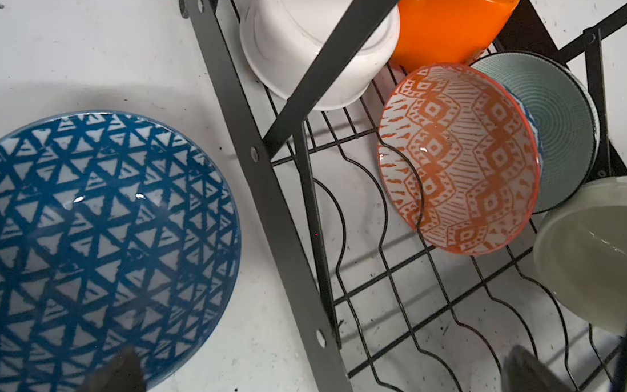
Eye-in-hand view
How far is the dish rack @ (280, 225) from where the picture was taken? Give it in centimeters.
23cm
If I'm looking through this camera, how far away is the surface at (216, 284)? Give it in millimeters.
196mm
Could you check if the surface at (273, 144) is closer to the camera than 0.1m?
no
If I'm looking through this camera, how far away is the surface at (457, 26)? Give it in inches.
11in
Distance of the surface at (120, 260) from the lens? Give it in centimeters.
22cm
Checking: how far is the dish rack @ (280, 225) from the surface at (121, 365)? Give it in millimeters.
136mm
